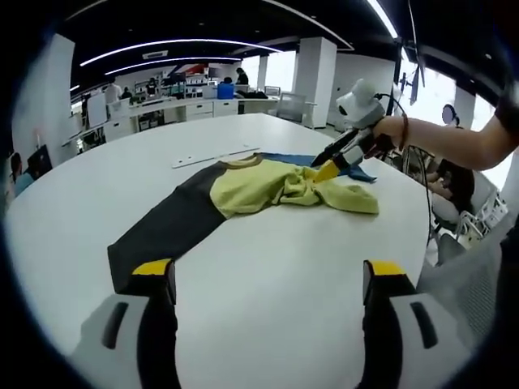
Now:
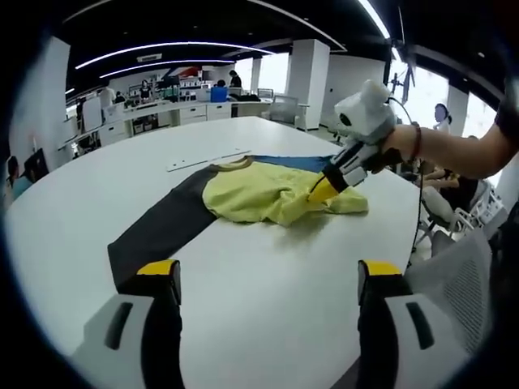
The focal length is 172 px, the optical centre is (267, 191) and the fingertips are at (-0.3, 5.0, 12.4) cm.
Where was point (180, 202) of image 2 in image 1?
[186, 200]
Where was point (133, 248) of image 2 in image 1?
[135, 249]
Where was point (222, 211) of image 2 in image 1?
[230, 208]
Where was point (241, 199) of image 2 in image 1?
[249, 196]
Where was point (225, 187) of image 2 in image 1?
[233, 184]
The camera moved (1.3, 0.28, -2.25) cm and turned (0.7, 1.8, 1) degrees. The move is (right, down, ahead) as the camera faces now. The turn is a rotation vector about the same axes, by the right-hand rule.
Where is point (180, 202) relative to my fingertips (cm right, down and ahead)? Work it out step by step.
Same point in image 1: (186, 200)
Lens distortion: small
Without the rotation = (186, 200) rotated by (-0.7, -1.8, -1) degrees = (179, 204)
Parallax in y = 204 - 202 = 2 px, too small to triangulate
Depth ≈ 32.2 cm
Right of the camera ≈ -17.9 cm
Down from the camera ≈ 2.3 cm
Offset = (right, down, depth) - fingertips = (-17.9, 2.3, 32.2) - (-0.3, 5.0, 12.4) = (-17.6, -2.7, 19.8) cm
Between the fingers? no
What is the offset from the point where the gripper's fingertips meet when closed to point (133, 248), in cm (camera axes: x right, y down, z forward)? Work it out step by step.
Same point in image 1: (135, 249)
Lens distortion: too large to triangulate
Depth ≈ 20.9 cm
Right of the camera ≈ -22.3 cm
Down from the camera ≈ 9.5 cm
Offset = (right, down, depth) - fingertips = (-22.3, 9.5, 20.9) - (-0.3, 5.0, 12.4) = (-22.0, 4.5, 8.5) cm
Between the fingers? no
